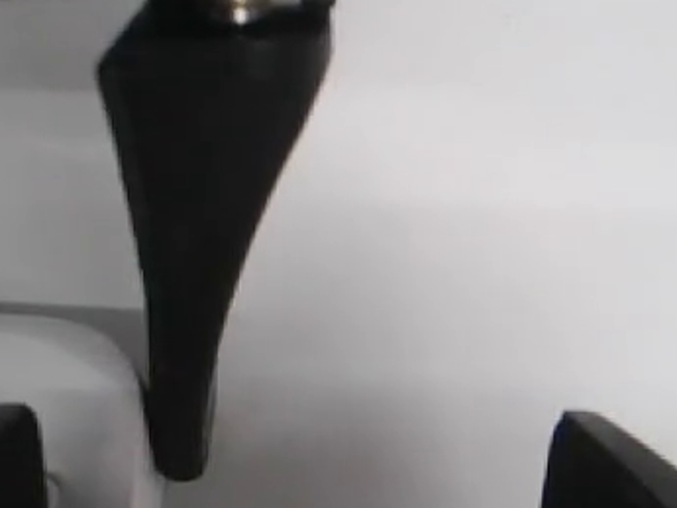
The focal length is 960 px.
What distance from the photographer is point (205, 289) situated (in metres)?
0.116

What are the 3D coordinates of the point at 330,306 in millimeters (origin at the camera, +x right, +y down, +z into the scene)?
(-1, 9, 172)

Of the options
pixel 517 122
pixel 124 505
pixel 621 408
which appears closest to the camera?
pixel 124 505

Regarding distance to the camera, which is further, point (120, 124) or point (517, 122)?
point (517, 122)

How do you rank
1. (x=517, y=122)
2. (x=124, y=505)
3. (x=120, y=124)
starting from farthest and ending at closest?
(x=517, y=122) > (x=124, y=505) > (x=120, y=124)

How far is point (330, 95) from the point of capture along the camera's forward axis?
189 millimetres

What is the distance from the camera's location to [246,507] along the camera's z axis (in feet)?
0.513

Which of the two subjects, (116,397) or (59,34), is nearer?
(116,397)

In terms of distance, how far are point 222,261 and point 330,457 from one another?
5.8 cm

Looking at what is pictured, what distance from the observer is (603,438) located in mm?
110

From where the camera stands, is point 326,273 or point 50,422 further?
point 326,273

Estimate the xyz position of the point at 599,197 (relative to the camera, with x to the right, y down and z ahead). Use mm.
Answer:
(48, -11, 183)

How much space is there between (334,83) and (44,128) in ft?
0.186

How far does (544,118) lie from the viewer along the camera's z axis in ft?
0.623

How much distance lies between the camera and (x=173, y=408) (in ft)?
0.433

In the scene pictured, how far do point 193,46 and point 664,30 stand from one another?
128mm

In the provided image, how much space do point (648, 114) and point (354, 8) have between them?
0.061 metres

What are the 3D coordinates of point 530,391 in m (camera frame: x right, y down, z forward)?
(0.033, 0.023, 0.167)

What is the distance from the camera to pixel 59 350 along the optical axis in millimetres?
138

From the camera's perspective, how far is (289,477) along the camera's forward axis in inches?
6.25

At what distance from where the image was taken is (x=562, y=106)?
19.1 cm

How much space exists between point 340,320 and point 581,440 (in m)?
0.067

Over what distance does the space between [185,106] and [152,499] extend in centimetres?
6.6
